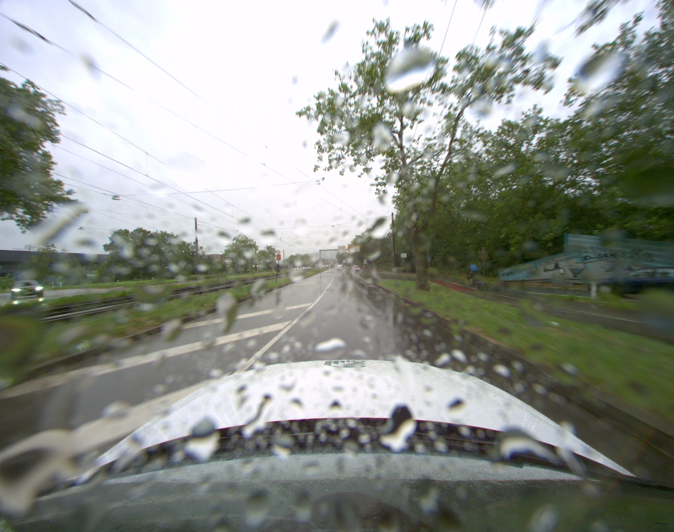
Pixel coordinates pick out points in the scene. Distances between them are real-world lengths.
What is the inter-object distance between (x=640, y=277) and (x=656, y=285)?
0.63 meters

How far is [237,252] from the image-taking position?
79435 millimetres

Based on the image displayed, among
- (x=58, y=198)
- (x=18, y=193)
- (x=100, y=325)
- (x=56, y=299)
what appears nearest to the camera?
(x=100, y=325)

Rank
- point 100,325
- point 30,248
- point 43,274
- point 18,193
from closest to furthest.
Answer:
point 100,325 → point 18,193 → point 43,274 → point 30,248

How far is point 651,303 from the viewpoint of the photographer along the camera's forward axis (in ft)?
29.0

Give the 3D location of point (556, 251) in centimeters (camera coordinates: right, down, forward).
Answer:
(1762, -103, 2065)

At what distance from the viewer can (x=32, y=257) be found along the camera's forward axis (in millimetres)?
48185

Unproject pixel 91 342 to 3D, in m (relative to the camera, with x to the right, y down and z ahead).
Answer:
(-4.56, 1.40, 4.59)

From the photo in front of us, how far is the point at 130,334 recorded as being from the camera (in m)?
5.40

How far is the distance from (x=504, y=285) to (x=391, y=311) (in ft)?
58.3

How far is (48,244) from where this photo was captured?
49.5 m

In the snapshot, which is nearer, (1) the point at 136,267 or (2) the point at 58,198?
(2) the point at 58,198

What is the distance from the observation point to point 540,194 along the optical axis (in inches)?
787

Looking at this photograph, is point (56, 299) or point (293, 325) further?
point (56, 299)

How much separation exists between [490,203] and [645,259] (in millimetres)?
13492

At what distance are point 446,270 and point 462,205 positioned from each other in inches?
324

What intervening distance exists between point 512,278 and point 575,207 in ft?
23.5

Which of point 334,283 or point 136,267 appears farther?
point 334,283

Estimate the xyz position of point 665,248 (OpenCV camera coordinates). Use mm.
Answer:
(18482, -909, 14381)

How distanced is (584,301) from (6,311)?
23128 mm

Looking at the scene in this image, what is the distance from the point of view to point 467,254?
31.3m

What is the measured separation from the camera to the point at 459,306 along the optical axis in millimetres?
7744

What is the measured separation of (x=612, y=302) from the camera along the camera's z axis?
983 centimetres
